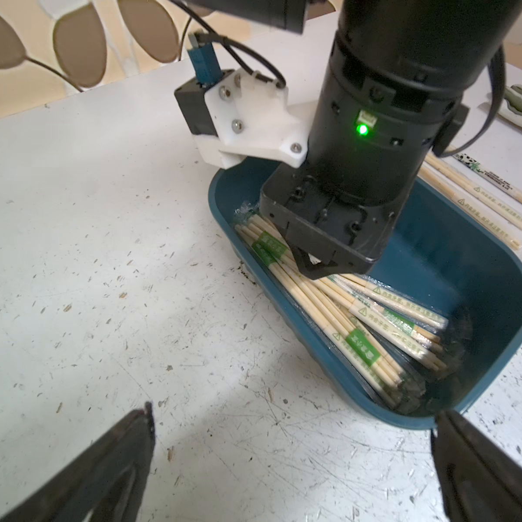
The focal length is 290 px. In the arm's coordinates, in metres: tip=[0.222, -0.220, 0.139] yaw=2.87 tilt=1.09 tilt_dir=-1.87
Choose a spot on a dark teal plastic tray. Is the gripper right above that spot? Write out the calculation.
Dark teal plastic tray: pixel (445, 262)
Going straight down, the gripper lands at: (287, 455)
Error right in the image ~ 0.140 m
Error up in the image ~ 0.137 m
Image right, in the arm's axes = (cos(yaw), sin(yaw)) = (cos(2.87), sin(2.87)) = (-0.963, 0.268)
Image up, in the arm's axes = (-sin(yaw), cos(yaw)) = (-0.268, -0.963)
Move = error right * image right + error up * image up = 0.140 * (-0.963, 0.268) + 0.137 * (-0.268, -0.963) = (-0.172, -0.094) m
Goal = tip + move = (0.222, -0.220) + (-0.172, -0.094) = (0.050, -0.314) m
Length of the move = sqrt((-0.172)**2 + (-0.094)**2) = 0.196 m
Lined up (within 0.02 m)? 0.196 >= 0.02, so no
